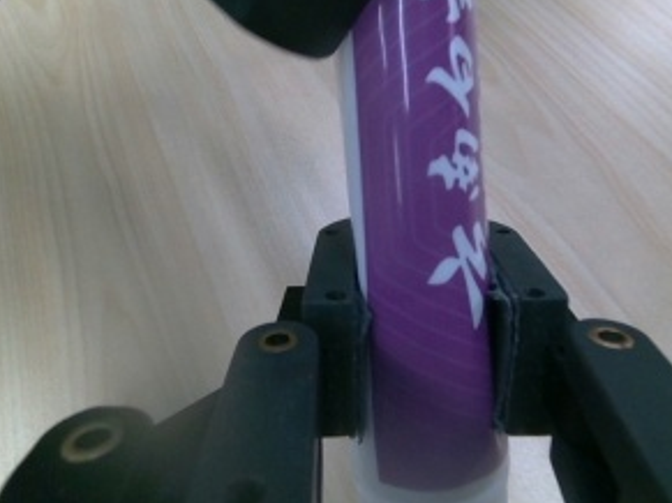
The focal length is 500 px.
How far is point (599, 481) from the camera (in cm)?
6.1
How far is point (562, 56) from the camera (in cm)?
23.7
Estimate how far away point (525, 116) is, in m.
0.22
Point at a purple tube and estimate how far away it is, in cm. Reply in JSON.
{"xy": [407, 51], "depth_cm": 7.2}
